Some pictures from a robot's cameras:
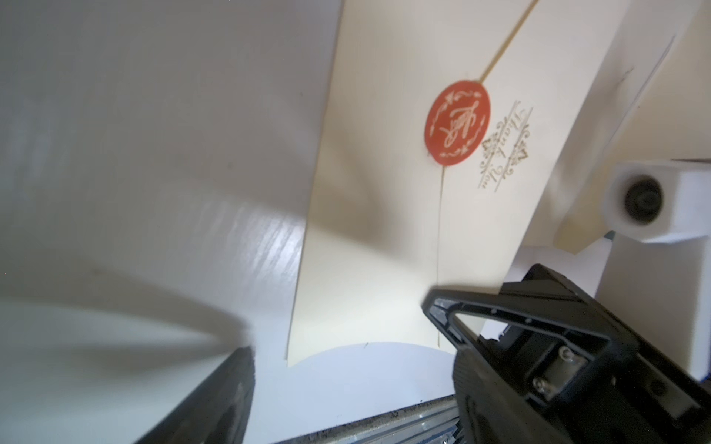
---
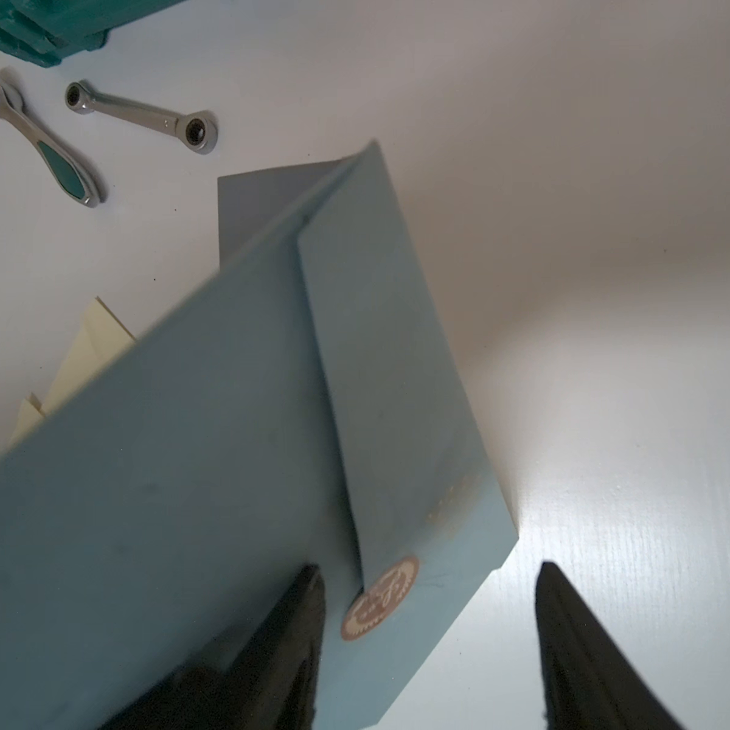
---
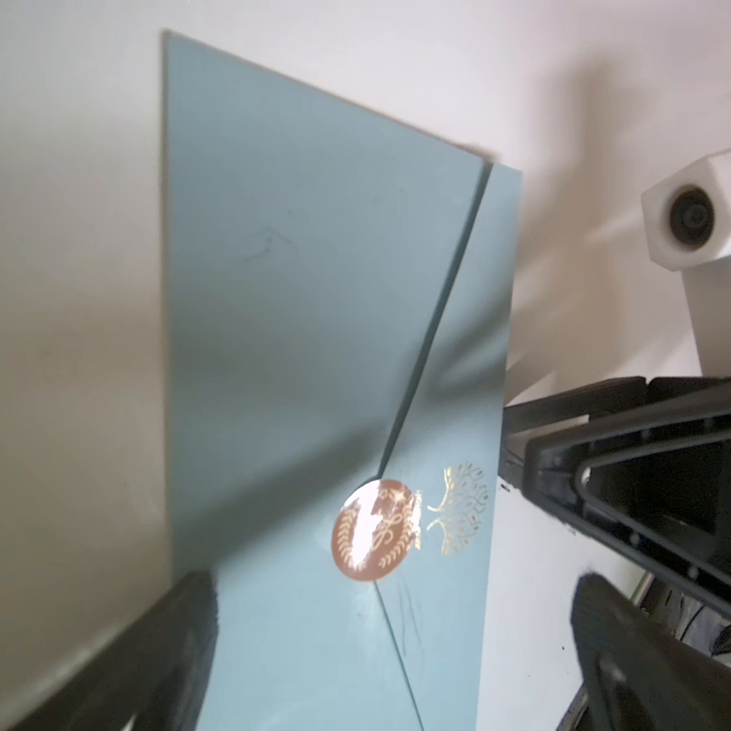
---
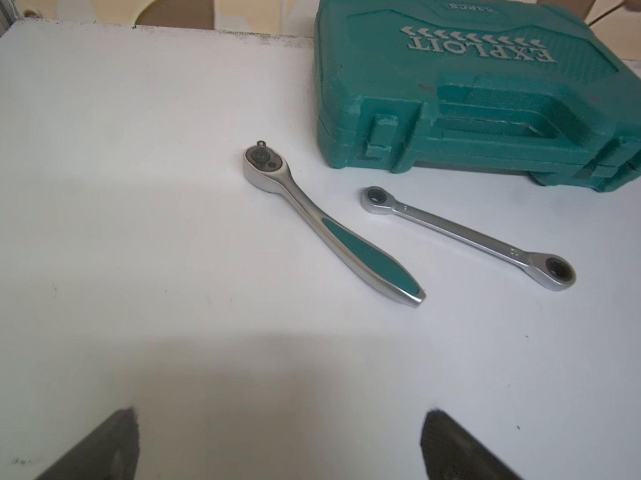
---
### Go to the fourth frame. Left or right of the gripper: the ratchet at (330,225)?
right

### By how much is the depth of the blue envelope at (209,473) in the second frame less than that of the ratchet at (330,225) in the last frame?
4.9 inches

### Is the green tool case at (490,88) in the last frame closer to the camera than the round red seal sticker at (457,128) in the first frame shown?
no

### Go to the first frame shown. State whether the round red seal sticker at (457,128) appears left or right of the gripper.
right

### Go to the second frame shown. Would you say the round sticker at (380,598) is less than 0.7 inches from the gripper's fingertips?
no

